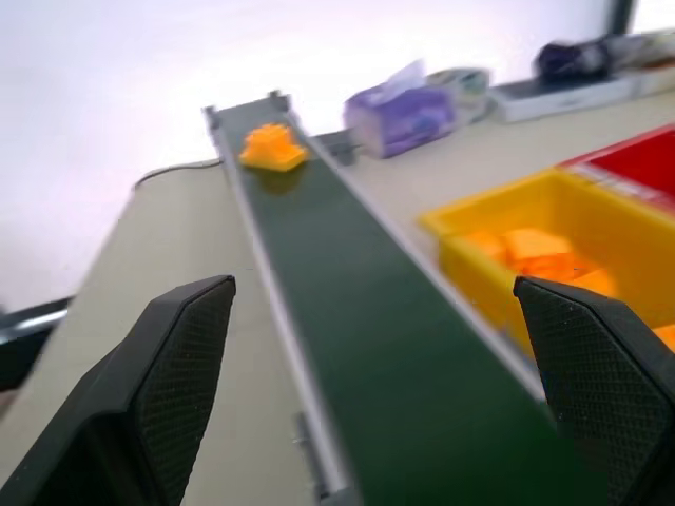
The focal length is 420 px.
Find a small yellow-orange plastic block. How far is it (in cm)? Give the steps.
Position in the image: (272, 146)
Endpoints: (245, 143), (307, 152)
Span in the image = sqrt((307 - 245)**2 + (152 - 143)**2) = 63 px
Real span ~ 6.4 cm
Distance from the camera = focal length * real span / span in the image = 420 * 6.4 / 63 = 42.7 cm
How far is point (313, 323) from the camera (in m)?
0.210
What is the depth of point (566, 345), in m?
0.082
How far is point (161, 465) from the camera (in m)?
0.064
